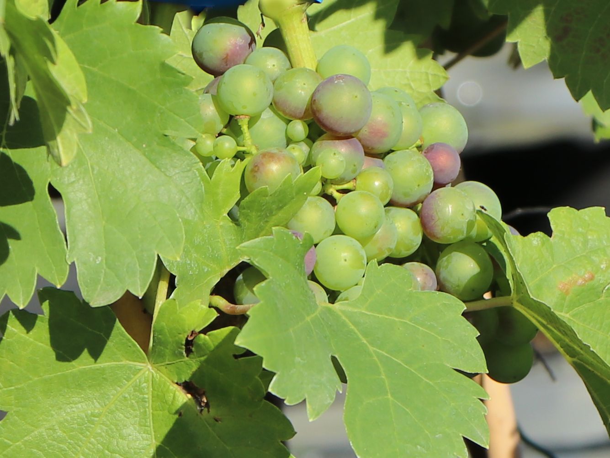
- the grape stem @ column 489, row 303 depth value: 23.7 cm.
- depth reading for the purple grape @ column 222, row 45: 23.2 cm.
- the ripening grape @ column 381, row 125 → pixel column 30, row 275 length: 8.3 cm.
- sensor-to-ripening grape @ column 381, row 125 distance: 23.2 cm.
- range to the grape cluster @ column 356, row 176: 23.4 cm.
